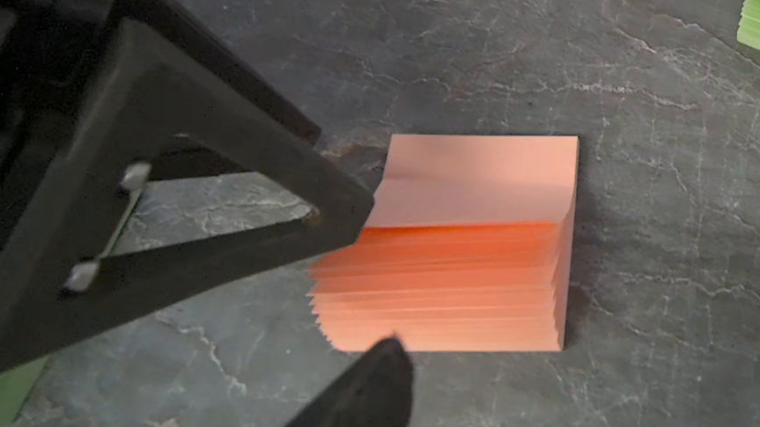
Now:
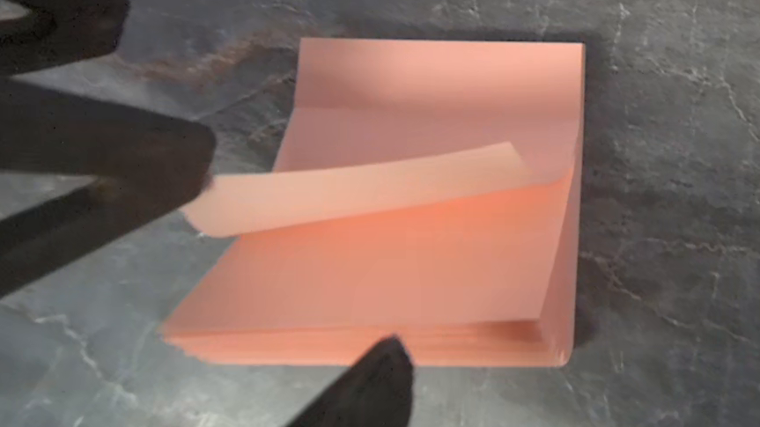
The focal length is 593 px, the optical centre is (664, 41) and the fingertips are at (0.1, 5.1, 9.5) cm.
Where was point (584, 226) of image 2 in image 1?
[575, 258]
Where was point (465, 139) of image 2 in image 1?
[495, 201]
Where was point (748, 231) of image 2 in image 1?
[689, 267]
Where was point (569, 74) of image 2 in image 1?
[568, 155]
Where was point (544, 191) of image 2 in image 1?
[548, 226]
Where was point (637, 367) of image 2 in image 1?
[608, 364]
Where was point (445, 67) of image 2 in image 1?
[485, 151]
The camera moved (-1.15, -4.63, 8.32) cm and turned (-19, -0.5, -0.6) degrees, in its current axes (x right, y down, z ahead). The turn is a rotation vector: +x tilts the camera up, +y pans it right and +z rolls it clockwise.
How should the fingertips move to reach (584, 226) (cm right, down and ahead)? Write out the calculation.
In image 1: (575, 258)
Lens distortion: small
Corrected for the turn = (575, 258) rotated by (19, 0.5, 0.6) degrees = (584, 51)
Disparity in y = 51 − 226 = -175 px
Pixels from centre = 51 − 41 = 10 px
Depth = (focal length × move down − pixels from centre × move ahead) / disparity = (593 × (-4.63) − 10 × 8.32) / (-175) = (-2745.59 − 83.2) / (-175) = -2828.79 / (-175) = 16.2 cm
Right of the camera ≈ -2.2 cm
Down from the camera ≈ 4.7 cm
From the fingertips = (right, down, depth) − fingertips = (-2.2, 4.7, 16.2) − (0.1, 5.1, 9.5) = (-2.3, -0.4, 6.7) cm
If I closed now, would that point be between the fingertips? no
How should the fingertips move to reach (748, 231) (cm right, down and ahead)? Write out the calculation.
In image 1: (689, 267)
Lens distortion: small
Corrected for the turn = (689, 267) rotated by (19, 0.5, 0.6) degrees = (691, 61)
Disparity in y = 61 − 231 = -170 px
Pixels from centre = 61 − 41 = 20 px
Depth = (focal length × move down − pixels from centre × move ahead) / disparity = (593 × (-4.63) − 20 × 8.32) / (-170) = (-2745.59 − 166.4) / (-170) = -2911.99 / (-170) = 17.1 cm
Right of the camera ≈ 2.4 cm
Down from the camera ≈ 5.1 cm
From the fingertips = (right, down, depth) − fingertips = (2.4, 5.1, 17.1) − (0.1, 5.1, 9.5) = (2.3, 0.0, 7.6) cm
If I closed now, would that point be between the fingertips? no
